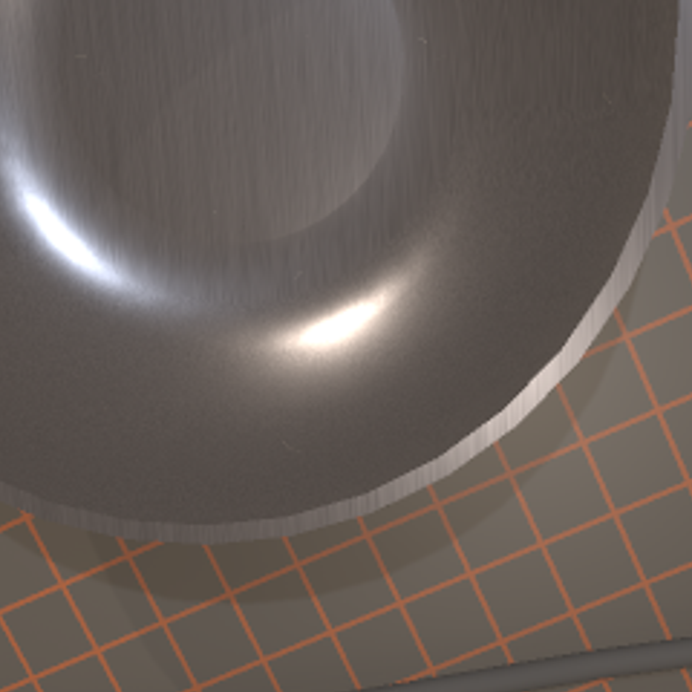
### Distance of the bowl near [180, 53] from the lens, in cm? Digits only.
20.5

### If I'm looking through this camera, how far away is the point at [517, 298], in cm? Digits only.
18.3

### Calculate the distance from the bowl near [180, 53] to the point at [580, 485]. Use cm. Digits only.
10.2

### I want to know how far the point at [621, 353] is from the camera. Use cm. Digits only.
20.4

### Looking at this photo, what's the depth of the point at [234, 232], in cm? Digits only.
20.8

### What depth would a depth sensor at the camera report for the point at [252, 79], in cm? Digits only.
20.4

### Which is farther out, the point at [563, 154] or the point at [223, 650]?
point at [223, 650]

